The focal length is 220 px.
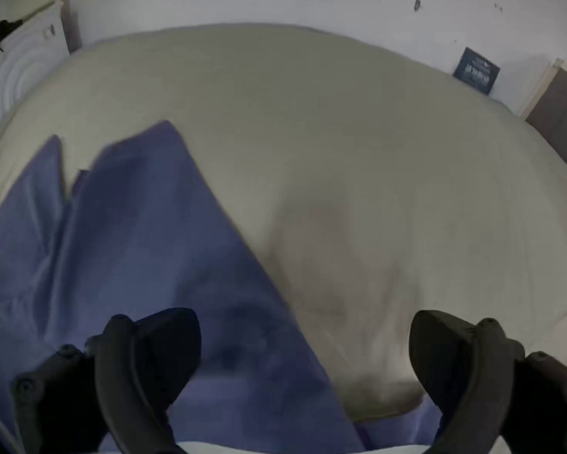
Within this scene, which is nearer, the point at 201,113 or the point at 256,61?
the point at 201,113

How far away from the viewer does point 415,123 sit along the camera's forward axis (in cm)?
22.3

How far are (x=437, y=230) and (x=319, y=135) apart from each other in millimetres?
135

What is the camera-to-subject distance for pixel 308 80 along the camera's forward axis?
0.25 m

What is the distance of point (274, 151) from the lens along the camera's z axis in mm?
176

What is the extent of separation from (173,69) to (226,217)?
301 mm

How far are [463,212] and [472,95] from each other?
0.57 metres

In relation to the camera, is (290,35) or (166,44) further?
(290,35)

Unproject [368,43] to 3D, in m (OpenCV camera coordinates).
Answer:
(0.253, -0.576, 0.486)

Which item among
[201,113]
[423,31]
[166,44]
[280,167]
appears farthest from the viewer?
[423,31]

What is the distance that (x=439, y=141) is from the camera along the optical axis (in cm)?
20.8

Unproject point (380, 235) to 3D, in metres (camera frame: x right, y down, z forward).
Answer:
(0.067, 0.007, 0.144)

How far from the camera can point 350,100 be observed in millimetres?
232

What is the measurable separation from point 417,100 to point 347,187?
0.26 m

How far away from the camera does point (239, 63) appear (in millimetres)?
276

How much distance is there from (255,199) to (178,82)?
23.6 centimetres

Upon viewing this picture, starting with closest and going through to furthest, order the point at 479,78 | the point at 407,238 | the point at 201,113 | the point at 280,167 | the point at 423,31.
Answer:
the point at 407,238 → the point at 280,167 → the point at 201,113 → the point at 423,31 → the point at 479,78

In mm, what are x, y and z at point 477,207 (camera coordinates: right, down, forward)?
(194, -15, 161)

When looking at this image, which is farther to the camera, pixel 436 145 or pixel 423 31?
pixel 423 31

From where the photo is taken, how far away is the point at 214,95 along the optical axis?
219 millimetres

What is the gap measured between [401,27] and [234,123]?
27.54 inches

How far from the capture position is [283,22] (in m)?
0.51

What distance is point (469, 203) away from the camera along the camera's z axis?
163 millimetres
